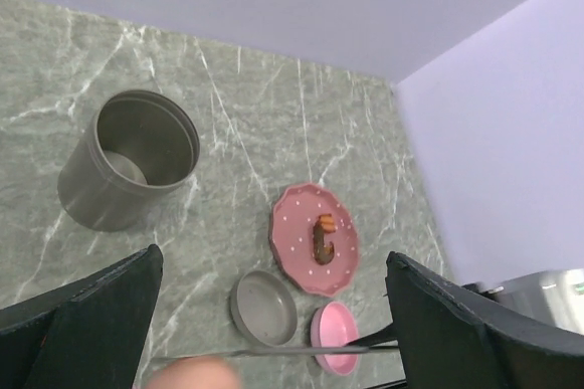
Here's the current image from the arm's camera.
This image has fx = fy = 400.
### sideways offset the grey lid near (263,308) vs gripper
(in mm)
Left by 32 millimeters

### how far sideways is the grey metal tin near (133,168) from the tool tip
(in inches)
Left by 7.9 inches

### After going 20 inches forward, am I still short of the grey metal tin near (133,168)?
No

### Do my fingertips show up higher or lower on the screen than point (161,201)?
Lower

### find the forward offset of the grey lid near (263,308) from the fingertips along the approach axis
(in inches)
Approximately 7.0 inches

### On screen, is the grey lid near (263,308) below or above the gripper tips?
Below

